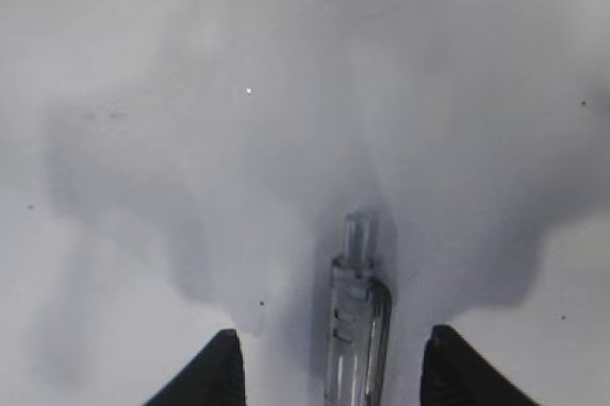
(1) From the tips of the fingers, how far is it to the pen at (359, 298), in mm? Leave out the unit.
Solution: 14
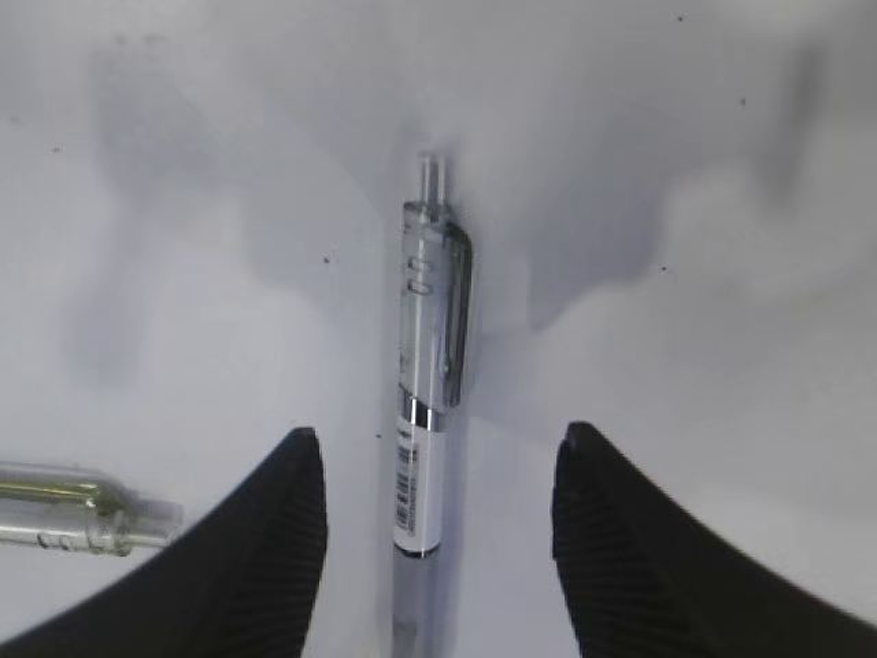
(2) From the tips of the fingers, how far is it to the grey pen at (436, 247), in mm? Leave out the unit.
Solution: 46
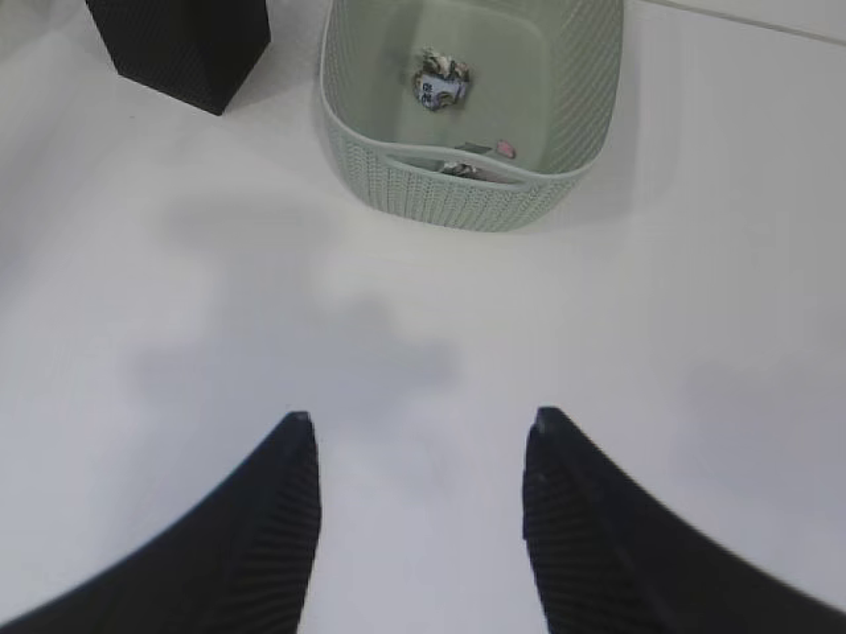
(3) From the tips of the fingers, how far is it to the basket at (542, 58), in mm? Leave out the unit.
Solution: 390
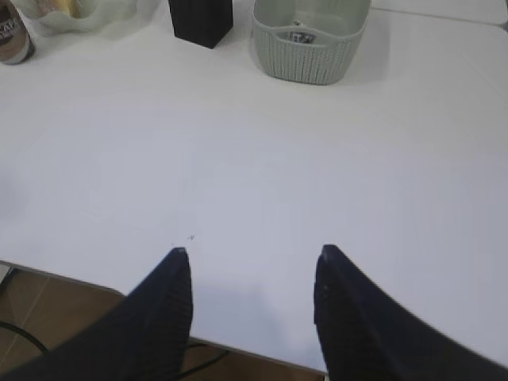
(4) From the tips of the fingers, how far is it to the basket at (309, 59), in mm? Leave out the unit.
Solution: 440
